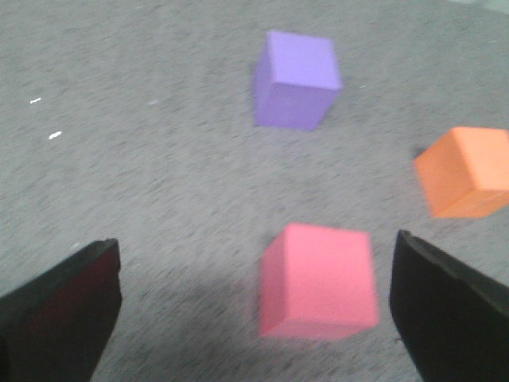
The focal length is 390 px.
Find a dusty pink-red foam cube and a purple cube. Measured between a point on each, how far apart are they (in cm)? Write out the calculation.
Dusty pink-red foam cube: pixel (319, 288), depth ≈ 24.2 cm
Purple cube: pixel (297, 85), depth ≈ 32.7 cm
Offset in the image plane ≈ 14.5 cm
Depth offset = 32.7 − 24.2 = 8.5 cm
Straight-line distance = √(offset in the image plane² + depth offset²) = √(14.5² + 8.5²) = 16.8 cm
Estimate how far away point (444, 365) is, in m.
0.080
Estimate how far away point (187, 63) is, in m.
0.391
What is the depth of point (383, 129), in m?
0.411
